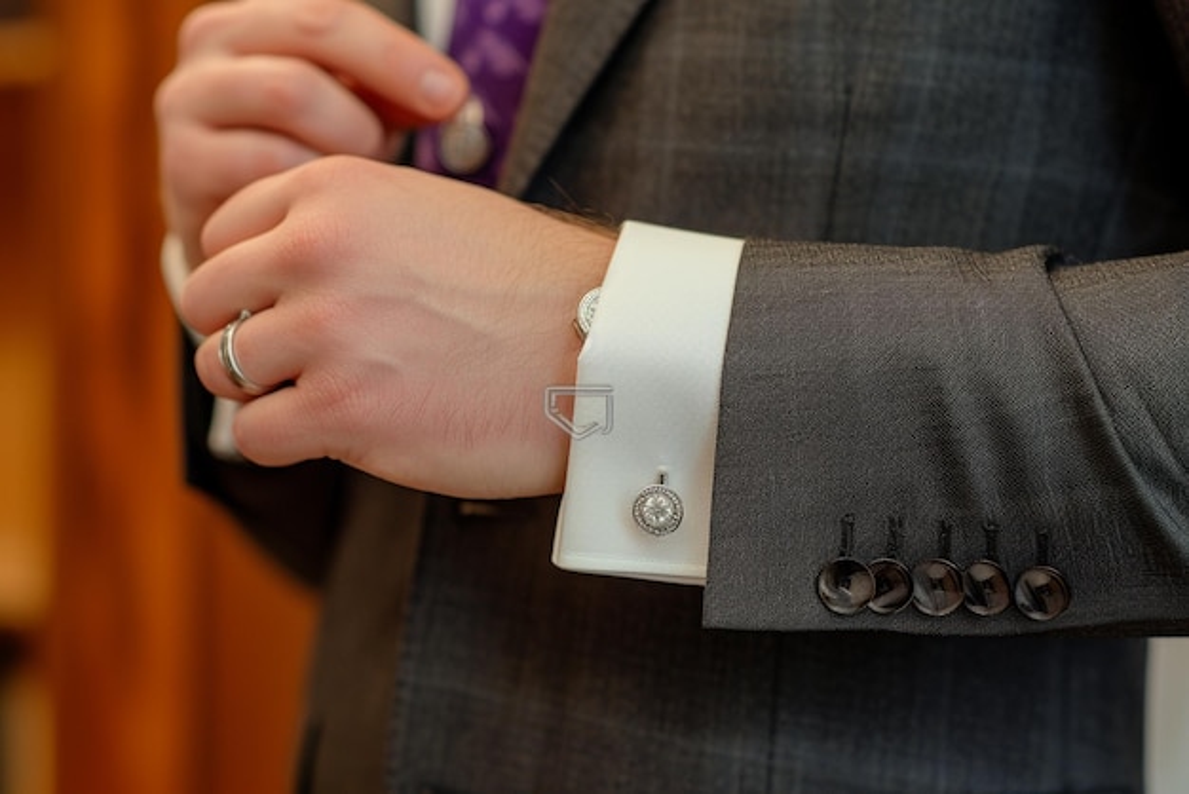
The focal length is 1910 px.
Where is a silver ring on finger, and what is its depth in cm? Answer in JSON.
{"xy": [234, 359], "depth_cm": 52.4}
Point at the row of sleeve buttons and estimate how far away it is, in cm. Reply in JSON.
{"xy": [939, 580], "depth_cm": 47.7}
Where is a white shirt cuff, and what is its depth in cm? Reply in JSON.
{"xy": [648, 405], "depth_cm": 48.9}
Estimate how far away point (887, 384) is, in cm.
47.8
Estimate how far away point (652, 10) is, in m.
0.57
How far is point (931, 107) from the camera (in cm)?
55.0
